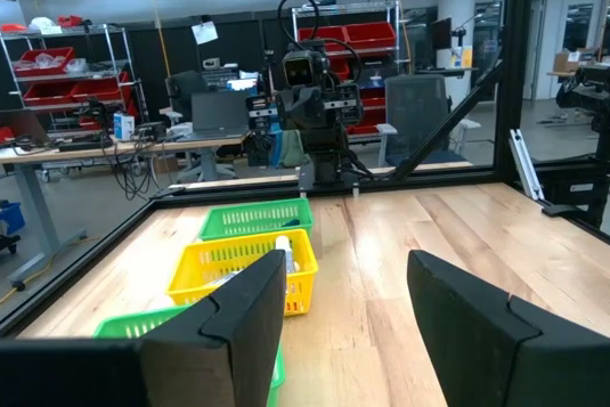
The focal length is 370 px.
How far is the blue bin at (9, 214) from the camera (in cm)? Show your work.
Physical span ≈ 21.4 cm
Opposite edges: (1, 208), (21, 228)
Span in the image = √((21 - 1)² + (228 - 208)²) = 28 px
Depth = focal length · physical span / span in the image = 370 · 21.4 / 28 = 282.8 cm
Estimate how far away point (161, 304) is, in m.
0.44
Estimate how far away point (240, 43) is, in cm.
444.1
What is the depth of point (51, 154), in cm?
197.1
